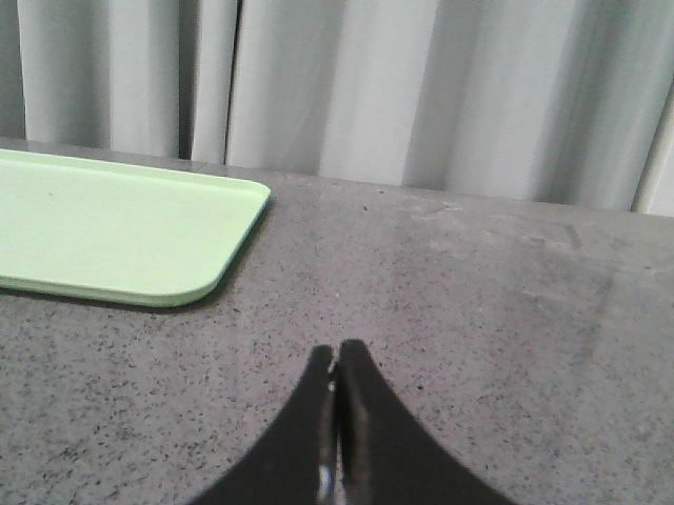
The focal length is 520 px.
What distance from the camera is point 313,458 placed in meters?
0.071

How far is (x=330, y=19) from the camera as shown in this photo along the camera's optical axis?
0.591m

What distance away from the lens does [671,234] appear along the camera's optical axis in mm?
594

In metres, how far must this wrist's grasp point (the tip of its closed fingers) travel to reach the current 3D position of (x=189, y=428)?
0.143

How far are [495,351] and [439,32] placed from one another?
0.406m

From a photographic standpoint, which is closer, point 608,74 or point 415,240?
point 415,240

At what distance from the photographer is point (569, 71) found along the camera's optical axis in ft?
1.957

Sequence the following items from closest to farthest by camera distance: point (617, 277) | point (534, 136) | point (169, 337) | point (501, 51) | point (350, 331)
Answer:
point (169, 337)
point (350, 331)
point (617, 277)
point (501, 51)
point (534, 136)

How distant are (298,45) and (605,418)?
49.5 cm

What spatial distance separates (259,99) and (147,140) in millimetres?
159

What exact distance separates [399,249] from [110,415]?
28.4 centimetres

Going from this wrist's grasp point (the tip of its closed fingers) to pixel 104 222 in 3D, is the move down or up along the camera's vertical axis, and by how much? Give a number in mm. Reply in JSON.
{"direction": "up", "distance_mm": 47}

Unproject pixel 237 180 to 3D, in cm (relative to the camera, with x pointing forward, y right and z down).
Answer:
(55.3, -10.3, -6.4)

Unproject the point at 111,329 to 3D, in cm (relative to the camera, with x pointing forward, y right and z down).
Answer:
(29.6, -12.6, 5.1)

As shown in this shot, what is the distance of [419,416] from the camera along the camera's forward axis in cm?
25.6

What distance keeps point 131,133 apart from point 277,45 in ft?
0.735

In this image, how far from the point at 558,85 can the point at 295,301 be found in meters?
0.440

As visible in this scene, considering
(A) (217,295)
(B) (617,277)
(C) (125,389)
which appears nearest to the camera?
(C) (125,389)

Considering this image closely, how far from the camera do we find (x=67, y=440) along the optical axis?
0.716 ft

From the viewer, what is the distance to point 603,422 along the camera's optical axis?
267 mm

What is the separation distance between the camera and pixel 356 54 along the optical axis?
60.5cm

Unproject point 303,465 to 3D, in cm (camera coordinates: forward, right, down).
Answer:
(6.9, -0.4, 3.0)

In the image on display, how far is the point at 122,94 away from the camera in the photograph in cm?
65.1

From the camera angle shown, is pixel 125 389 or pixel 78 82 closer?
pixel 125 389

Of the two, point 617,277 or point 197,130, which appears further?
point 197,130

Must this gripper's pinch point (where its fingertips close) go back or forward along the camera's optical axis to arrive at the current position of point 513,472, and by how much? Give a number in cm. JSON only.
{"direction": "forward", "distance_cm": 11.2}

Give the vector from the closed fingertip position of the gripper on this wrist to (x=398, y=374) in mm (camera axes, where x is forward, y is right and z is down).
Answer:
(169, 33, 42)
